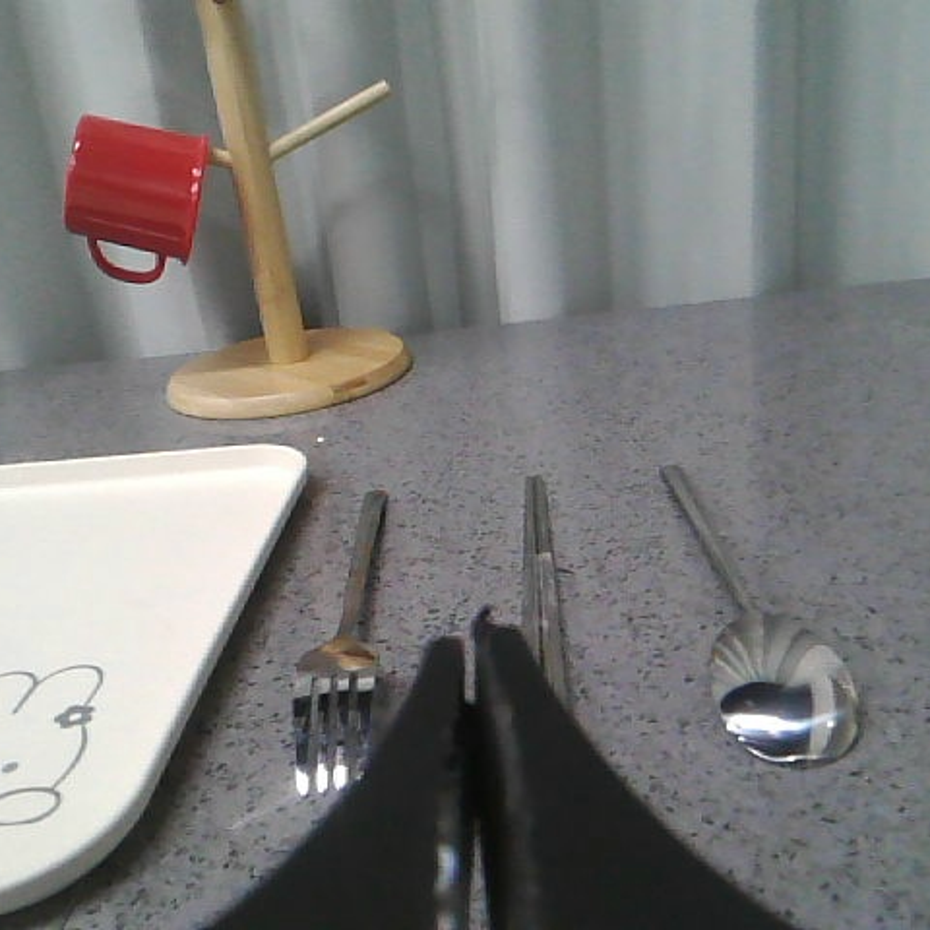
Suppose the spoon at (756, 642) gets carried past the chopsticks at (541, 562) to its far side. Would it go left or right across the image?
left
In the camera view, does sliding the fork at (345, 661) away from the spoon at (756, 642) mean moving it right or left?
left
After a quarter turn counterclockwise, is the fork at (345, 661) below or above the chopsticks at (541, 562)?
below
